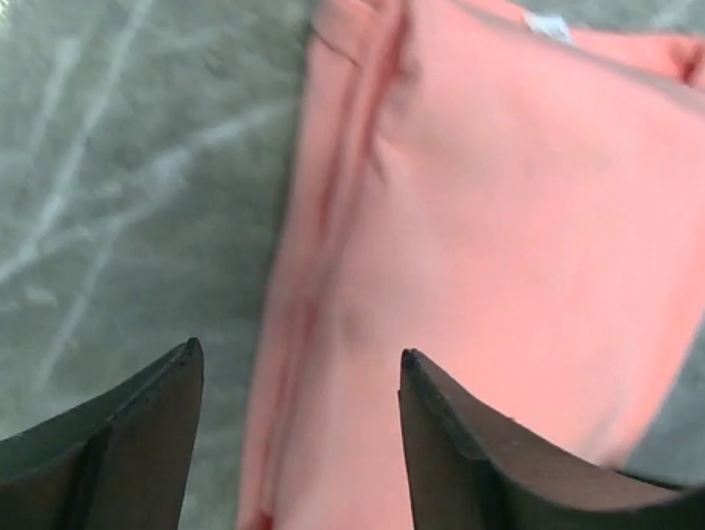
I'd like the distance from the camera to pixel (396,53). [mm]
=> About 185 mm
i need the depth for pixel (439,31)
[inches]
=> About 7.1 in
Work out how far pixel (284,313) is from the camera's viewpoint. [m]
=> About 0.215 m
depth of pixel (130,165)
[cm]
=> About 18.7 cm
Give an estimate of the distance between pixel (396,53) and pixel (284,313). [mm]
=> About 95 mm
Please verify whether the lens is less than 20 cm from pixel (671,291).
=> No
